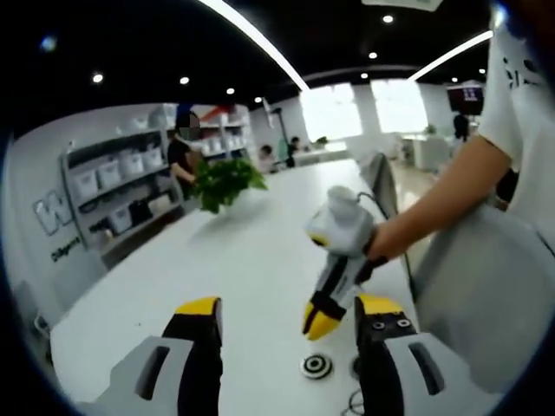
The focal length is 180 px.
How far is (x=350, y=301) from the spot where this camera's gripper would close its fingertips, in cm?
11.5

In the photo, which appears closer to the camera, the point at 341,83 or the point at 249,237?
the point at 249,237

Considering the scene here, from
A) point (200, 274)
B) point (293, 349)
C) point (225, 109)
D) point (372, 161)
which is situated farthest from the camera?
point (225, 109)

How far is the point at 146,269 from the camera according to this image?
1.860 ft

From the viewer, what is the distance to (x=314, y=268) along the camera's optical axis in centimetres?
41.0

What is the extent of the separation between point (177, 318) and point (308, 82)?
5.78 meters

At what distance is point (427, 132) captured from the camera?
3391 mm

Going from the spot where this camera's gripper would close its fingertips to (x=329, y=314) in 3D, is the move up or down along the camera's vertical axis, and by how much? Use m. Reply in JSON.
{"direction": "down", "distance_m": 0.066}

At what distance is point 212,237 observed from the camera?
2.376 ft

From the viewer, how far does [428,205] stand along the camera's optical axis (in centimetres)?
20.5

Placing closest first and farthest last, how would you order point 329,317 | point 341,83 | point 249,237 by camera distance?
point 329,317
point 249,237
point 341,83

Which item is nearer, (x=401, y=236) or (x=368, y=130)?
(x=401, y=236)

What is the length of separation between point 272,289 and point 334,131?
17.048 ft

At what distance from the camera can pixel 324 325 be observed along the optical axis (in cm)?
19.4

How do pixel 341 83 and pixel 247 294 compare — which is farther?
pixel 341 83

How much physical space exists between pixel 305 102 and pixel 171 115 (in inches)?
152.79

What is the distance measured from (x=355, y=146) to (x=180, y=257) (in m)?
5.15

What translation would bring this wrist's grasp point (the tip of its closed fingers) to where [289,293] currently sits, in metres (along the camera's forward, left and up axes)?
(0.238, -0.008, -0.106)

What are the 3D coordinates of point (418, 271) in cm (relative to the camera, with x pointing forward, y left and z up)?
(27.0, -25.7, -11.2)

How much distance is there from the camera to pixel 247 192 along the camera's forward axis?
825mm

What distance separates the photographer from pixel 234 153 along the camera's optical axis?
3754 mm

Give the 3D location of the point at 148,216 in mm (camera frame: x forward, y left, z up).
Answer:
(1844, 1668, -40)

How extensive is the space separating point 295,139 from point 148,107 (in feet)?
11.34

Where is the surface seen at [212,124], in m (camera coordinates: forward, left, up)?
(2.970, 1.330, 1.649)

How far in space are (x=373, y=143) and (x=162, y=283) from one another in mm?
5408

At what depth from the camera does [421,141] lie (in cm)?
297.1

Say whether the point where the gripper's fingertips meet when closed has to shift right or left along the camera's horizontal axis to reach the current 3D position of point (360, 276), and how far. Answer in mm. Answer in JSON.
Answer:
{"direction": "right", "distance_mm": 86}
